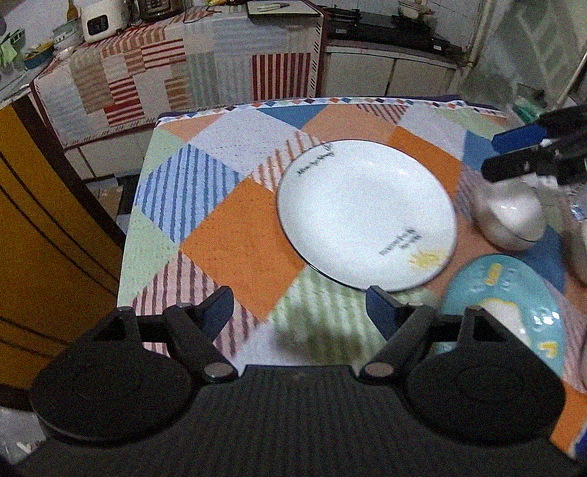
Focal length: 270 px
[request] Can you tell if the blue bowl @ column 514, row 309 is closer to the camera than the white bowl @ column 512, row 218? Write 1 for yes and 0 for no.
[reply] 1
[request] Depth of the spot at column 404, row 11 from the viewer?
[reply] 0.976m.
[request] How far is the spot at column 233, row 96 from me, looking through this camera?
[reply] 1.061m.
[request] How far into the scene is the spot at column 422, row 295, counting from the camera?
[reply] 0.256m.
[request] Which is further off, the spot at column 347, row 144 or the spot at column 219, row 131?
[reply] The spot at column 219, row 131.
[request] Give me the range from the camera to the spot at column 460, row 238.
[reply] 0.296m.
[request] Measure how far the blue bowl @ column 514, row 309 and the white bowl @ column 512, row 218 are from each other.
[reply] 0.137m.
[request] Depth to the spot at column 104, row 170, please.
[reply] 1.190m.
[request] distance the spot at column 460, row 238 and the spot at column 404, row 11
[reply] 1.346m.
